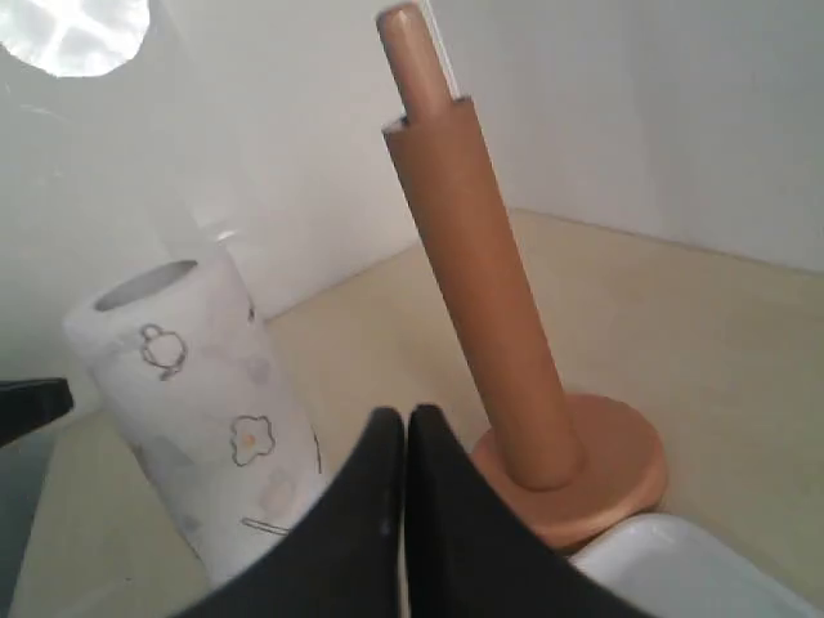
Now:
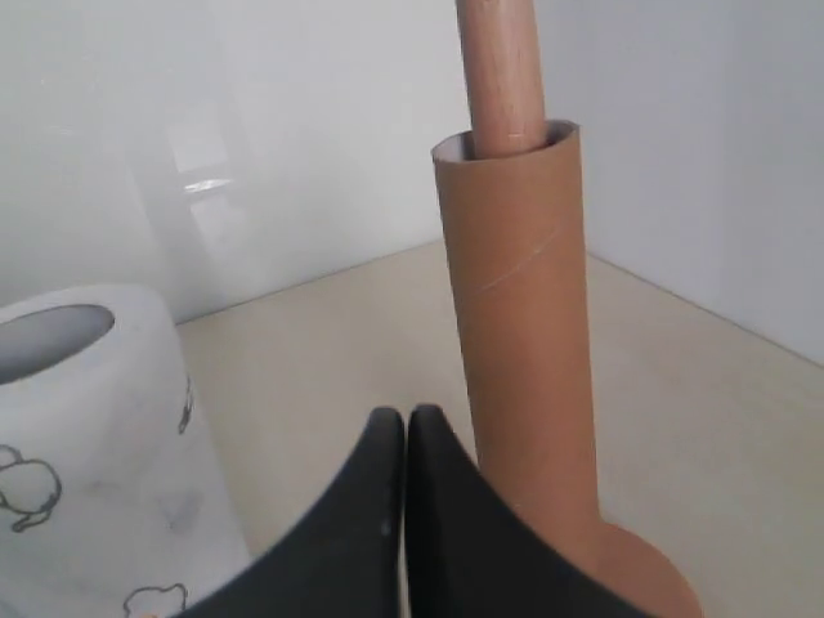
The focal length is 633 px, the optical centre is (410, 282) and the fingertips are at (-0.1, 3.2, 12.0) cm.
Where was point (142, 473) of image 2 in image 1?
[231, 343]
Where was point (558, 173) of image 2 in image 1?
[462, 124]
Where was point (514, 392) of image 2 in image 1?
[466, 276]
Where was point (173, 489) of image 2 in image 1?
[251, 356]
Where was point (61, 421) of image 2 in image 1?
[180, 310]
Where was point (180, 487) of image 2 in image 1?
[256, 356]
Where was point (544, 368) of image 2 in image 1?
[482, 256]
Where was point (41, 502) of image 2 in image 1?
[175, 359]
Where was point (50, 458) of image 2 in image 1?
[177, 331]
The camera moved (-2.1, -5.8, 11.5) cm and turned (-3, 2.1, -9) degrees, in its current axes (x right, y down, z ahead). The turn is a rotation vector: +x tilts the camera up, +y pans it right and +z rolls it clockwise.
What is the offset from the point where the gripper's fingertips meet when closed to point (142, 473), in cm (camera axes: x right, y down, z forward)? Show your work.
Same point in image 1: (231, 343)
Lens distortion: small
With the camera's turn undone = (231, 343) rotated by (3, -2.1, 9) degrees = (201, 280)
Shift in y = 280 - 473 = -193 px
Pixels from centre = 280 - 282 = -2 px
Depth = (focal length * move down - pixels from centre * move ahead) / shift = (633 * (-5.8) - (-2) * 11.5) / (-193) = (-3671.4 - (-23)) / (-193) = -3648.4 / (-193) = 18.9 cm
Right of the camera = (x - centre x) * depth / focal length = (142 - 410) * 18.9 / 633 = -8.0 cm
Down from the camera = (y - centre y) * depth / focal length = (473 - 282) * 18.9 / 633 = 5.7 cm
Offset = (right, down, depth) - fingertips = (-8.0, 5.7, 18.9) - (-0.1, 3.2, 12.0) = (-7.9, 2.5, 6.9) cm
Would closing now pinch that exact spot? no
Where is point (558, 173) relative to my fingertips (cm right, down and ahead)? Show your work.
Same point in image 1: (462, 124)
Lens distortion: small
With the camera's turn undone = (462, 124) rotated by (3, -2.1, 9) degrees = (466, 97)
Shift in x = 466 - 558 = -92 px
Pixels from centre = 466 - 410 = 56 px
Depth = (focal length * move right - pixels from centre * move ahead) / shift = (633 * (-2.1) - 56 * 11.5) / (-92) = (-1329.3 - 644) / (-92) = -1973.3 / (-92) = 21.4 cm
Right of the camera = (x - centre x) * depth / focal length = (558 - 410) * 21.4 / 633 = 5.0 cm
Down from the camera = (y - centre y) * depth / focal length = (173 - 282) * 21.4 / 633 = -3.7 cm
Offset = (right, down, depth) - fingertips = (5.0, -3.7, 21.4) - (-0.1, 3.2, 12.0) = (5.1, -6.9, 9.4) cm
Would closing now pinch that exact spot? no
